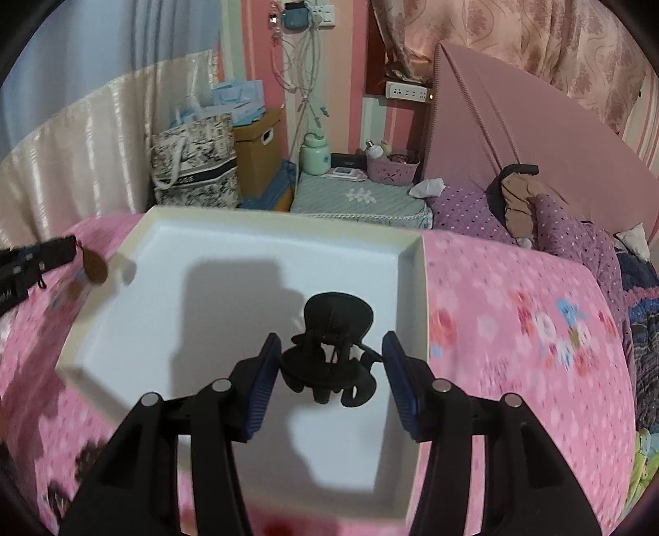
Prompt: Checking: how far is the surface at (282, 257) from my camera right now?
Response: 0.259m.

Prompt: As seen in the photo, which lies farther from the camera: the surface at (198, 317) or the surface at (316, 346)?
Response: The surface at (198, 317).

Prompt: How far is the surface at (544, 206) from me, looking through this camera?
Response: 0.590m.

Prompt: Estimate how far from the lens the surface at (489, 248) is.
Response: 0.269m.

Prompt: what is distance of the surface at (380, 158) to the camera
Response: 0.857m.

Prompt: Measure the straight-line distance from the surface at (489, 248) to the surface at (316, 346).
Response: 0.269m.

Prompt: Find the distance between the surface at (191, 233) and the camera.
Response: 0.283m.

